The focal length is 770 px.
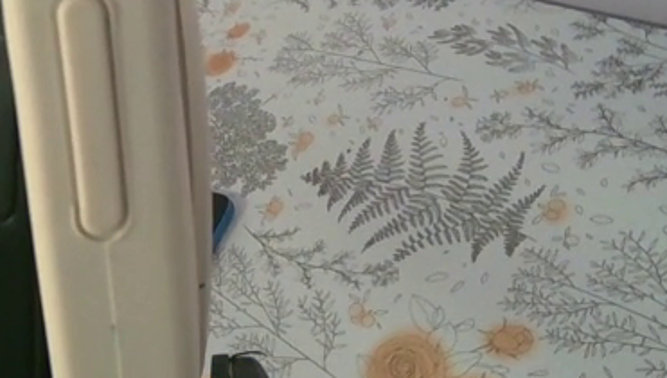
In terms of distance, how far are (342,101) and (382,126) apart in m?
0.045

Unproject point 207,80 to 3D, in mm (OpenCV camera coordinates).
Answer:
(-108, -93, 654)

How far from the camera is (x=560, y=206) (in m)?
0.465

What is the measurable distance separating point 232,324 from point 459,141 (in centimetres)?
18.5

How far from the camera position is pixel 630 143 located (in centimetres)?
47.2

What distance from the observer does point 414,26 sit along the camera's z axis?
0.597 metres

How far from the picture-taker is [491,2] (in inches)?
22.84

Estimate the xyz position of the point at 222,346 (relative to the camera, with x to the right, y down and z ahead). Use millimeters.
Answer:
(-71, 99, 490)

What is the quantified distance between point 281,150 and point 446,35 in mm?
144

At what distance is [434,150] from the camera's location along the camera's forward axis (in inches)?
20.50

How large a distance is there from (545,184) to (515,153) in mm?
29

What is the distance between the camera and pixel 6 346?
0.066 m

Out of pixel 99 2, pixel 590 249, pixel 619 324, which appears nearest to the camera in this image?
pixel 99 2

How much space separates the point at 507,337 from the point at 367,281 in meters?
0.087

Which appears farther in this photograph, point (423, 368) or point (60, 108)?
point (423, 368)

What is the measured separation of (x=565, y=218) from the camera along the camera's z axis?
460mm

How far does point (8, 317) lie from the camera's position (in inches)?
2.60

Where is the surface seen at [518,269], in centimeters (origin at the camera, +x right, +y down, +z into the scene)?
(9.6, 4.2, 45.0)

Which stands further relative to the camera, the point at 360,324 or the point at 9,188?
the point at 360,324

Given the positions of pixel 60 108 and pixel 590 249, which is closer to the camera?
pixel 60 108

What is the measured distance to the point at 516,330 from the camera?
0.431 metres

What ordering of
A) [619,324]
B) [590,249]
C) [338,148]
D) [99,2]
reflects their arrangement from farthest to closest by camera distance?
[338,148] → [590,249] → [619,324] → [99,2]

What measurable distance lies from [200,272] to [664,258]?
403 mm
